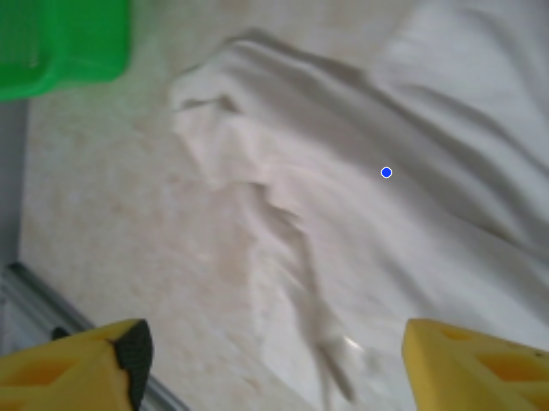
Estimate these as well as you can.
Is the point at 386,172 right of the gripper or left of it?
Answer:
Easy: right.
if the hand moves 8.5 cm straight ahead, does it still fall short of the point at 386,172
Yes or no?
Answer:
yes
